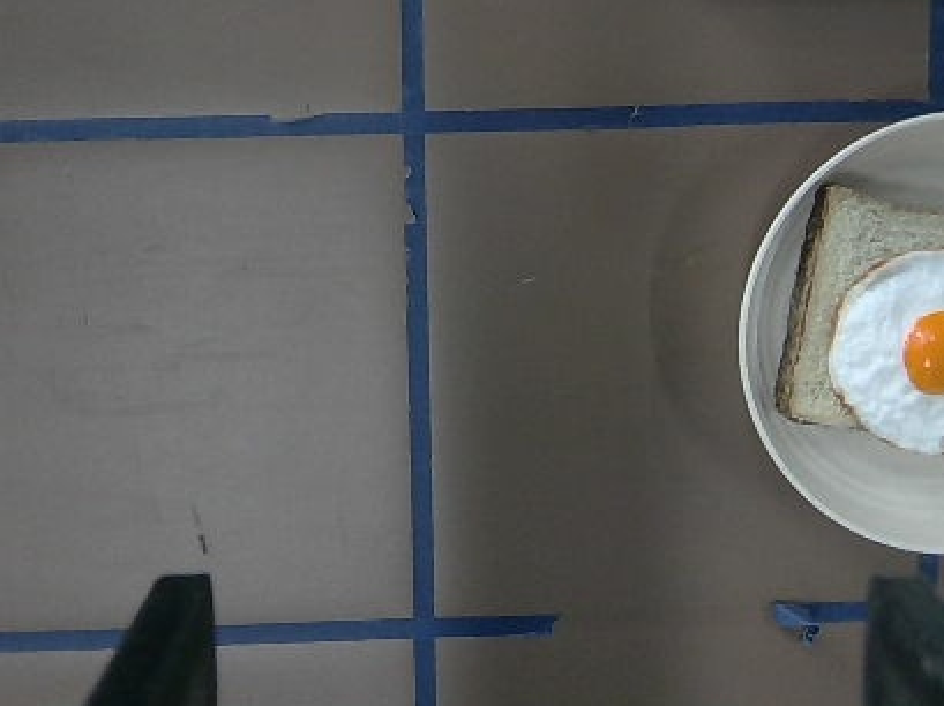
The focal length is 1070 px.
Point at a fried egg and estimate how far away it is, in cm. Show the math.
Position in the image: (933, 331)
Edge pixels: (931, 252), (931, 453)
Apparent size = 453 − 252 = 201 px
Real size ≈ 9.0 cm
Distance from the camera = focal length × real size ÷ apparent size = 1070 × 9.0 ÷ 201 = 47.9 cm
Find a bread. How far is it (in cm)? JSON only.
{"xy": [855, 231], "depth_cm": 47.1}
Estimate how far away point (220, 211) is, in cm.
48.6
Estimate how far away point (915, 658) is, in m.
0.130
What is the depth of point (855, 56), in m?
0.487
